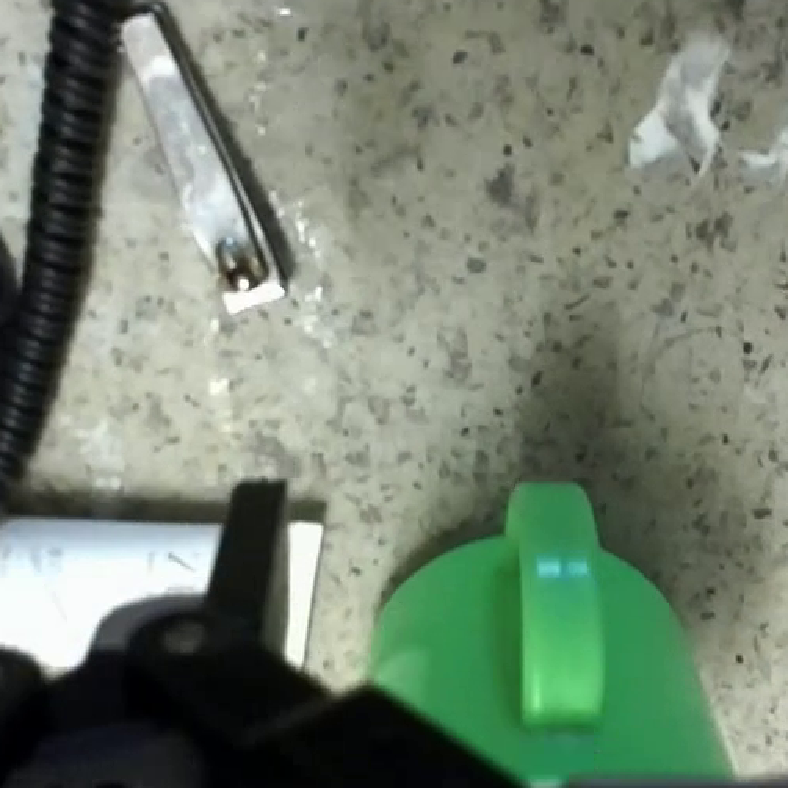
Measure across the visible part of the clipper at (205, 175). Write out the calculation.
Actual size ~ 5.7 cm
Opposite edges: (137, 14), (261, 305)
Size in pixels = sqrt((261 - 137)**2 + (305 - 14)**2) = 316 px
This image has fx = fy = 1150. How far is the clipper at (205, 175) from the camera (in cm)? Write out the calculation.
Distance from the camera = focal length * actual size / size in pixels = 1150 * 5.7 / 316 = 20.7 cm
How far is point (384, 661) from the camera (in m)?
0.220
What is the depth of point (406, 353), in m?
0.236
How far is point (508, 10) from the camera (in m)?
0.208
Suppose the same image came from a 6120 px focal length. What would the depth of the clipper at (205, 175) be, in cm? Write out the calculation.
Distance from the camera = focal length * actual size / size in pixels = 6120 * 5.7 / 316 = 110.4 cm
